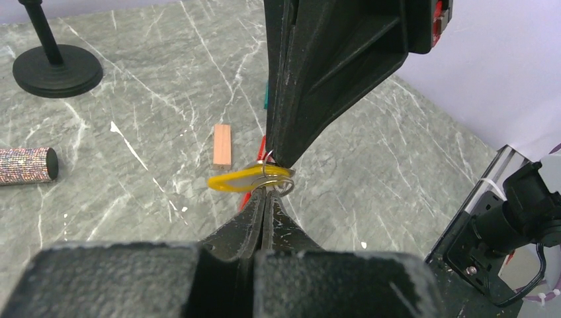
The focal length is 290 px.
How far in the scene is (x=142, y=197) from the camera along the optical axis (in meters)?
0.355

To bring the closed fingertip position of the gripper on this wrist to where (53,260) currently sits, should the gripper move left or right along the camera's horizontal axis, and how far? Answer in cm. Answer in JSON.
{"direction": "left", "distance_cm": 2.0}

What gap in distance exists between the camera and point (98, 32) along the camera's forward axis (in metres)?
0.513

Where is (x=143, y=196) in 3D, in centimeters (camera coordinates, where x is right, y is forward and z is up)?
(-17.0, 35.6, -4.5)

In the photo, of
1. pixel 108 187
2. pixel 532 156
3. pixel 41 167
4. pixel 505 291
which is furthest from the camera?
pixel 532 156

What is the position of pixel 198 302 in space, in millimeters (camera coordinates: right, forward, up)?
(-11, 37, -18)

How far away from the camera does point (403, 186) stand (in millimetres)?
479

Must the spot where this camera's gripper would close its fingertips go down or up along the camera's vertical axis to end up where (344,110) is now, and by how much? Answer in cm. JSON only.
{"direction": "up", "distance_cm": 4.2}

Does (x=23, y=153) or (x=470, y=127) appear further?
(x=470, y=127)

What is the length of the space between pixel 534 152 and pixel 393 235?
438mm

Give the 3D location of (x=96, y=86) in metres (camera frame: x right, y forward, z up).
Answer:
(-0.284, 0.440, 0.115)

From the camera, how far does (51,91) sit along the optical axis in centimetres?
40.1

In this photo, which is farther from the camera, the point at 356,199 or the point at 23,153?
the point at 356,199

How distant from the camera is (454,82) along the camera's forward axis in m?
0.646

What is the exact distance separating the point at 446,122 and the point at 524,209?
318mm

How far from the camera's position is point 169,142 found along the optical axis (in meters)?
0.414

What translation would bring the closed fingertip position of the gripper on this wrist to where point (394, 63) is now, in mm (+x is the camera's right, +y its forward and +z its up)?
(61, -13, 64)

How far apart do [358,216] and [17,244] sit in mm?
408

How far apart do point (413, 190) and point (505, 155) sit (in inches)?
11.60

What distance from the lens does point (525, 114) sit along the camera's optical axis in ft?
1.907

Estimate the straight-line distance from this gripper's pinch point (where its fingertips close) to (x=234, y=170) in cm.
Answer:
27.0

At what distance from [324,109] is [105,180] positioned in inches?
13.03

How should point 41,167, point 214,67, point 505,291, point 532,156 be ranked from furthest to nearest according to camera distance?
point 532,156 → point 214,67 → point 505,291 → point 41,167

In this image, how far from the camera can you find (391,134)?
0.552 meters

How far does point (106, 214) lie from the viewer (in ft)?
1.090

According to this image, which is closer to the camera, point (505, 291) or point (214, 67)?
point (505, 291)

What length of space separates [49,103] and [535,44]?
82.0cm
